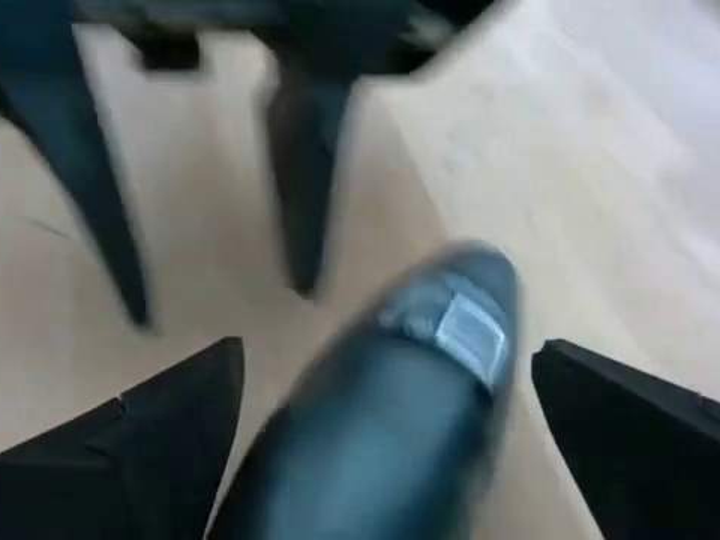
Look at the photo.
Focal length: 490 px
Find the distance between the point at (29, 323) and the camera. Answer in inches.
5.4 in from the camera.
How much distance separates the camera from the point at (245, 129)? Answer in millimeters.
I'd estimate 209 mm.
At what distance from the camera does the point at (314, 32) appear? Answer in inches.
Somewhere near 4.9 in.
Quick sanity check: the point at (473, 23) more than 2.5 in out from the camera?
yes
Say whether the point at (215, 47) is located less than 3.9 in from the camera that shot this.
no
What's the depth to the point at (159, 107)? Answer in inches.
Estimated at 8.3 in.
